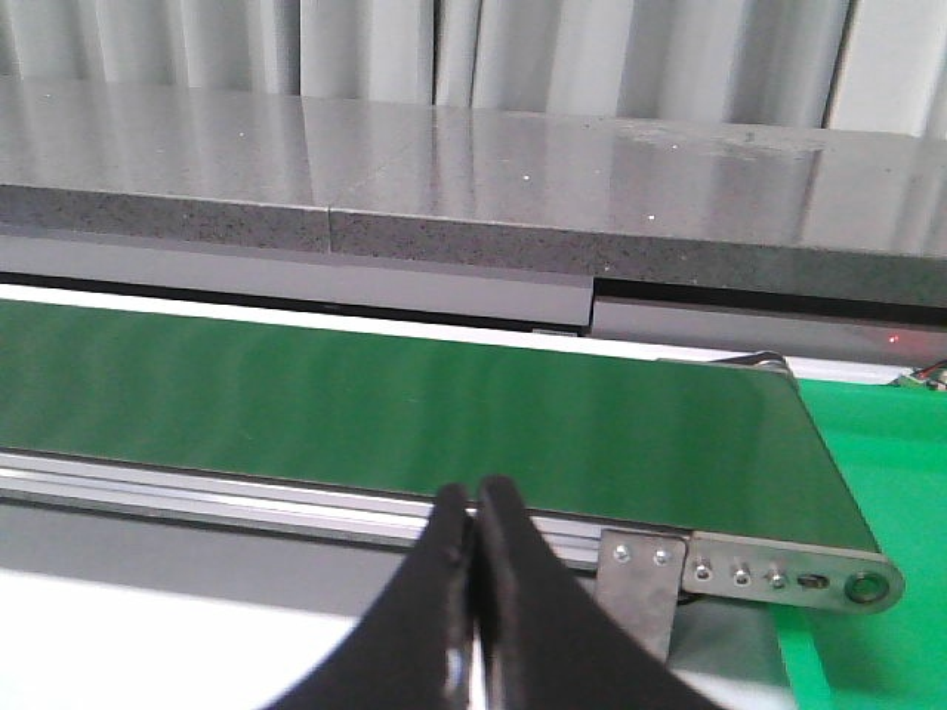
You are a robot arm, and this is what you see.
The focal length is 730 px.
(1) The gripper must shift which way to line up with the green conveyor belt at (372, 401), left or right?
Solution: left
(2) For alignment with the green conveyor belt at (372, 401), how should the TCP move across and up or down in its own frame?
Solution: left: 0.06 m, down: 0.09 m
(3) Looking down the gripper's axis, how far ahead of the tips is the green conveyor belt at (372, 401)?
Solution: 0.24 m
